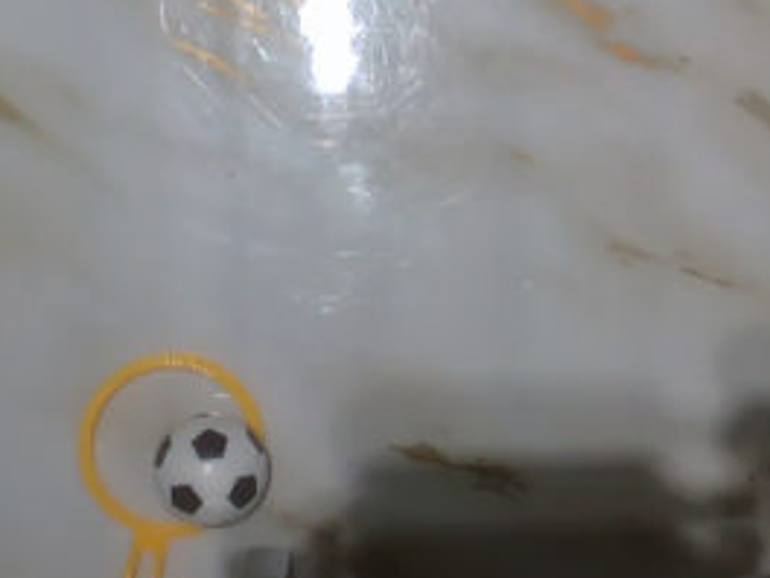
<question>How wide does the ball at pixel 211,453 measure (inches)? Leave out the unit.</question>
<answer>1.4</answer>
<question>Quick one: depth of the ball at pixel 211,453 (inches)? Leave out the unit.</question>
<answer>15.7</answer>
